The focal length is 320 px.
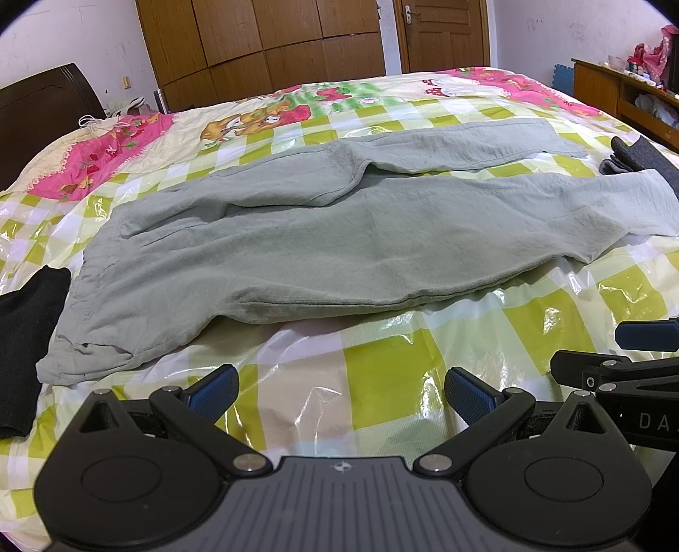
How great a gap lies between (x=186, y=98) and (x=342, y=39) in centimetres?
120.1

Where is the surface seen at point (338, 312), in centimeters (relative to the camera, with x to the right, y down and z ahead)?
(-0.2, 1.1, 20.0)

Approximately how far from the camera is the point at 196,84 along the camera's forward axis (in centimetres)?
172.9

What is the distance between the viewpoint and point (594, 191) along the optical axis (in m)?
0.277

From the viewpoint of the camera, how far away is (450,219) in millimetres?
278

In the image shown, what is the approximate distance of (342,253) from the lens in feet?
0.877

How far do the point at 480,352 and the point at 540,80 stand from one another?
8.581ft

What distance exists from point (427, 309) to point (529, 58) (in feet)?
8.954

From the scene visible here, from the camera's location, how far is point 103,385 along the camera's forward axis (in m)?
0.187

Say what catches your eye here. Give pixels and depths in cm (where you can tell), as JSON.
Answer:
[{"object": "wooden desk", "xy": [615, 89]}, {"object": "bed", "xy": [382, 365], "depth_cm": 18.2}, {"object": "black garment", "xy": [26, 323]}]

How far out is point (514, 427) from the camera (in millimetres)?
72

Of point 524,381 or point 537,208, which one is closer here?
point 524,381

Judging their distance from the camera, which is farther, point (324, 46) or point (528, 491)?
point (324, 46)

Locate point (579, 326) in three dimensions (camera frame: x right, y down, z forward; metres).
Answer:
(0.163, 0.021, 0.171)

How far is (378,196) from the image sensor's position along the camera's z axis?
1.020 ft

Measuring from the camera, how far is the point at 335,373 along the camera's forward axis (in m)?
0.184

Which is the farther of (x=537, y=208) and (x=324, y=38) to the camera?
(x=324, y=38)

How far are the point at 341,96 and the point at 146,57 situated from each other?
198.5 centimetres
